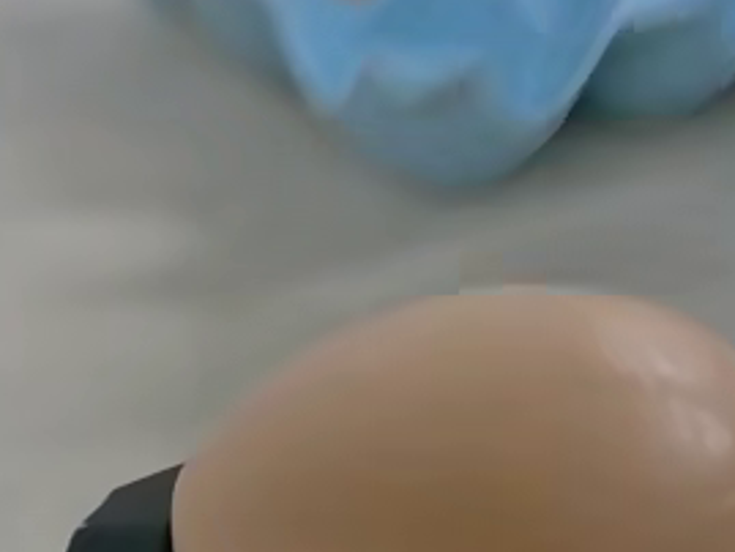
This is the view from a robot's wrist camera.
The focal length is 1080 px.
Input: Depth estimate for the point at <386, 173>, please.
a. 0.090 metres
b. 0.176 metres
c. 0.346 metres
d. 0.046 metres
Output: b. 0.176 metres
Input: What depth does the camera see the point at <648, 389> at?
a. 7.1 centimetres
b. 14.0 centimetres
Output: a. 7.1 centimetres
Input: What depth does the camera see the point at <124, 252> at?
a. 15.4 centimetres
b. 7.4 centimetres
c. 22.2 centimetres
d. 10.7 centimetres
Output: a. 15.4 centimetres
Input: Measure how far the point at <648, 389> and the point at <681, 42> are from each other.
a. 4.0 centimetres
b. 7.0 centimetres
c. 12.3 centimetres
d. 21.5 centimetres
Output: c. 12.3 centimetres
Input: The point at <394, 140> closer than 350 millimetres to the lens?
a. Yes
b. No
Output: a. Yes
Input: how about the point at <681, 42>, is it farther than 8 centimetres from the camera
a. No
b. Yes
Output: b. Yes
